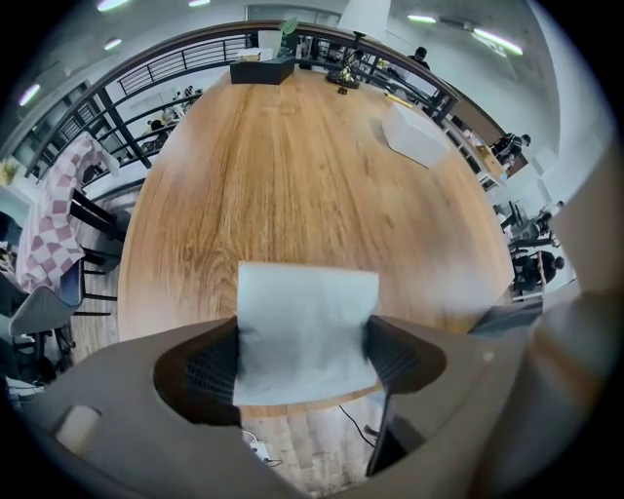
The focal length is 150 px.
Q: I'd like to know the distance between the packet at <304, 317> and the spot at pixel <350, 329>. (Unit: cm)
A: They're about 3.0 cm apart.
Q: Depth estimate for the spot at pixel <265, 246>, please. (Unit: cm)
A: It's 14.7 cm away.
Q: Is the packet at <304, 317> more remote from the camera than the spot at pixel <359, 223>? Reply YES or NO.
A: NO
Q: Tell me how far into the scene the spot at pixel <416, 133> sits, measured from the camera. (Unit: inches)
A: 7.8 in.
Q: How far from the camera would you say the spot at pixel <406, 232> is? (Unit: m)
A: Maybe 0.185 m.
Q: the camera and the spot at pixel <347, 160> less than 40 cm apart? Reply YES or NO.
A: YES
